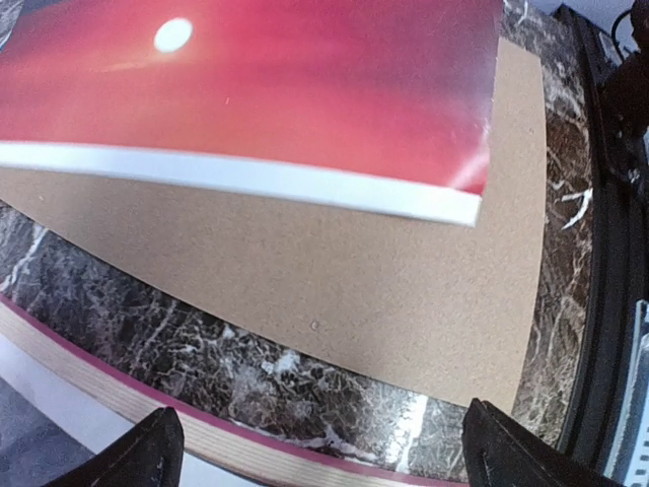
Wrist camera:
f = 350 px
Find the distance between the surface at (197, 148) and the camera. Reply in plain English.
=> It's roughly 6.7 inches from the lens.
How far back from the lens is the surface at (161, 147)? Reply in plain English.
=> Depth: 6.7 inches.
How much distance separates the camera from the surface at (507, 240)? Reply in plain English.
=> About 7.2 inches.
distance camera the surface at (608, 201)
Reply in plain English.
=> The depth is 8.1 inches.
